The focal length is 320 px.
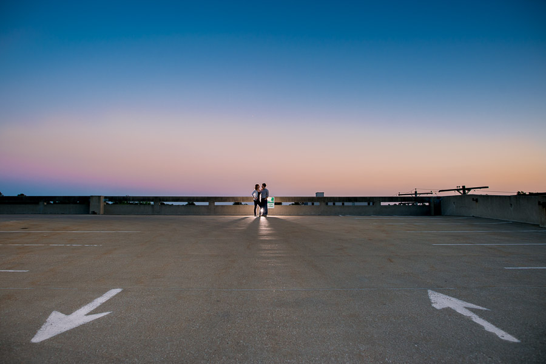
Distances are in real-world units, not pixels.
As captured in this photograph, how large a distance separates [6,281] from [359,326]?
215 inches

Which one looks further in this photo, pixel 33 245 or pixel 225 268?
pixel 33 245

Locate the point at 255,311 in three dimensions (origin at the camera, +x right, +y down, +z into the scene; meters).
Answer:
(-0.20, 1.52, 3.80)

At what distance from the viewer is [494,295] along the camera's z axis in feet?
14.4

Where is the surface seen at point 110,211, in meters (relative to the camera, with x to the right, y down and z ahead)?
(-11.33, 2.03, 22.52)

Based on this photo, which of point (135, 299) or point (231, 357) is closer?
point (231, 357)

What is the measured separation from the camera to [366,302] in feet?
13.4

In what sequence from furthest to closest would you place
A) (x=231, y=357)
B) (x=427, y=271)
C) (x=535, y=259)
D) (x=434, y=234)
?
(x=434, y=234) > (x=535, y=259) > (x=427, y=271) > (x=231, y=357)

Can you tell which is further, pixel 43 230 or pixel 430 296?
pixel 43 230

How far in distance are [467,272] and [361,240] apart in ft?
12.4

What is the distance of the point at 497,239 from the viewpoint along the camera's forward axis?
970cm

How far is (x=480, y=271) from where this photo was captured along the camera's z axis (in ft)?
18.8

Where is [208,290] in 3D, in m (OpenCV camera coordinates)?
(-0.92, 1.56, 4.66)

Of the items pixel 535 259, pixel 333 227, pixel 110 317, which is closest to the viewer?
pixel 110 317

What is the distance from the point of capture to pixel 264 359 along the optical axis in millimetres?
2691

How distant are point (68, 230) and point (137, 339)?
32.9 ft

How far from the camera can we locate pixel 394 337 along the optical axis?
10.1ft

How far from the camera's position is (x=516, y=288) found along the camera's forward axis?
15.4 ft

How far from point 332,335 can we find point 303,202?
20.1m

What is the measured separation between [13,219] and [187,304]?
630 inches

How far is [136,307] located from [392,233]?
29.6 ft

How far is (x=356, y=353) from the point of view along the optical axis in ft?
9.13

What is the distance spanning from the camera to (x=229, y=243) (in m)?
8.79
